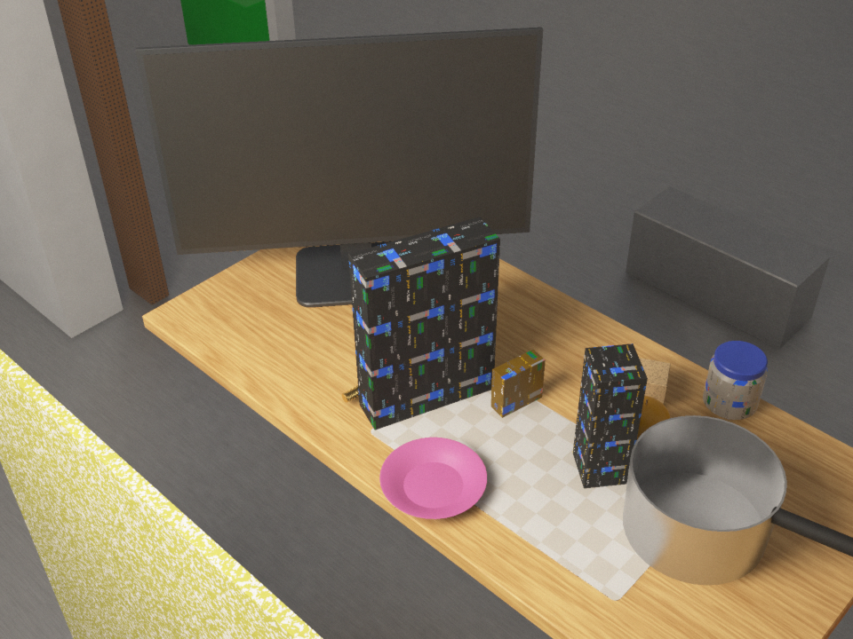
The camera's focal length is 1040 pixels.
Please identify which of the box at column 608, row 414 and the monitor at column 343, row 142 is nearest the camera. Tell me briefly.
Going with the box.
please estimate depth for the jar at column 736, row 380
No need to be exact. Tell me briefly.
Maybe 1.5 metres.
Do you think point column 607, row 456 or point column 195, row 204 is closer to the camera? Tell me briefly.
Point column 607, row 456 is nearer.
